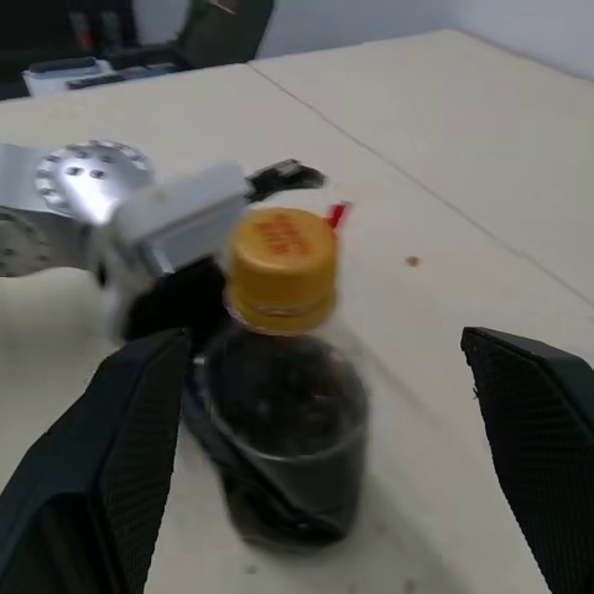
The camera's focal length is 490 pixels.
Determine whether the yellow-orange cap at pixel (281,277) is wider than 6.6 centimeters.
No
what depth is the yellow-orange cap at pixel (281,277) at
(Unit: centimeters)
Around 12.1 centimeters.
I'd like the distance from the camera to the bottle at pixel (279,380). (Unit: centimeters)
Its depth is about 14.4 centimeters.
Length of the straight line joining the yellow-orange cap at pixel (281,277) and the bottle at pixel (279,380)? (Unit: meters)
Estimated: 0.038 meters.
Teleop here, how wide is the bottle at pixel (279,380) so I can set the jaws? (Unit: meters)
That'd be about 0.050 meters.
